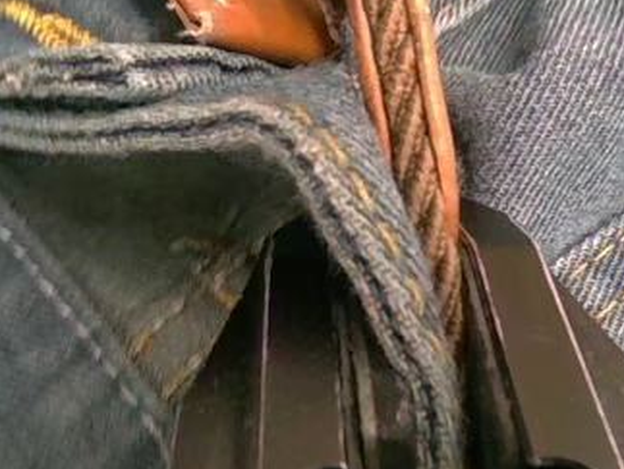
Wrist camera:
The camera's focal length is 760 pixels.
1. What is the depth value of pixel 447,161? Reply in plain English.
I'd say 2.9 in.
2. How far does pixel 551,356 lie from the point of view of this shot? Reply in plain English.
Around 2.5 in.
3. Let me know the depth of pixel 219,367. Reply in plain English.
Pixel 219,367 sits about 2.6 in away.
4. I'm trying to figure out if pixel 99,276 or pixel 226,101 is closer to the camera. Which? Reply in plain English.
Pixel 226,101 is the nearer one.
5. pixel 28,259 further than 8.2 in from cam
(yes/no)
No.
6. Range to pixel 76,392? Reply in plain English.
3.8 in, roughly.
